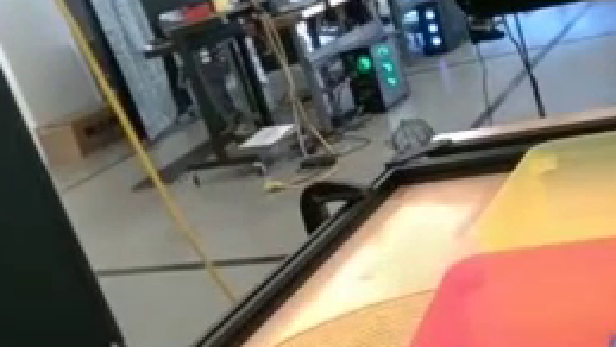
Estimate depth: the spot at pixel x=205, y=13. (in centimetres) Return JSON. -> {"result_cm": 498.3}
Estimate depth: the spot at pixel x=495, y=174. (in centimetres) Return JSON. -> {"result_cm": 77.3}
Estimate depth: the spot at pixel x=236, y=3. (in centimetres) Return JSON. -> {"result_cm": 499.7}
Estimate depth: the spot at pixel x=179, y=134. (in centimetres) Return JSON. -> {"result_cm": 561.2}
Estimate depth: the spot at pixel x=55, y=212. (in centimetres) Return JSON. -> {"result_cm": 279.5}
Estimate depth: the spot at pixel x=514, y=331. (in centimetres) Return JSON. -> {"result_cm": 42.0}
